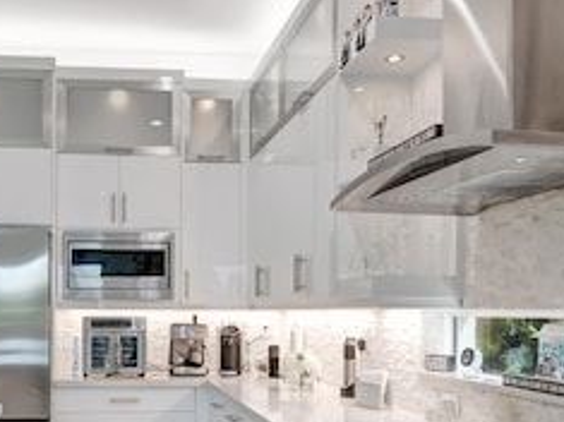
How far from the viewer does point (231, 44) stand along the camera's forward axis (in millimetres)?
4571

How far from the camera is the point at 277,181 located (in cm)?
364

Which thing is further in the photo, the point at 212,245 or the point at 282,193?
the point at 212,245

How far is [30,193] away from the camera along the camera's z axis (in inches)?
151

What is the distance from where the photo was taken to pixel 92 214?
400 centimetres

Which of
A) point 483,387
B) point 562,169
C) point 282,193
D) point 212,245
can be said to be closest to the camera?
point 562,169

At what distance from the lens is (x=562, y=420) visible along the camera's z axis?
1981 millimetres

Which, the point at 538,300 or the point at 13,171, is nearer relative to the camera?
the point at 538,300

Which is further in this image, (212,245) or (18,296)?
(212,245)

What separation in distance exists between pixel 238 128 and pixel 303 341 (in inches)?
55.7

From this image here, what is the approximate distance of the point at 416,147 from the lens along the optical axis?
5.38 ft

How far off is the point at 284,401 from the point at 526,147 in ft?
6.03

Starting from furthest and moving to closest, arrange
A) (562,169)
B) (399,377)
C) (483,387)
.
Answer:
(399,377), (483,387), (562,169)

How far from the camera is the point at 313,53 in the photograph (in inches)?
124

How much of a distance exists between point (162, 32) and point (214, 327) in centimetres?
192

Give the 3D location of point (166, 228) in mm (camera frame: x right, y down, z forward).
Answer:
(-732, 119, 4133)

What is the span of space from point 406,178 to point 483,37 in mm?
407

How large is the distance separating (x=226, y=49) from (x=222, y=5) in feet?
2.03

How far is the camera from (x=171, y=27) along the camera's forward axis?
4254 millimetres

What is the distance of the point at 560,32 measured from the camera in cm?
187

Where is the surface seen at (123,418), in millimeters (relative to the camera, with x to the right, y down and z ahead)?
(-938, 1228, 3751)

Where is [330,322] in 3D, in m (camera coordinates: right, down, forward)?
(0.25, 0.65, 3.90)

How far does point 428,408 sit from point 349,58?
1.34 metres
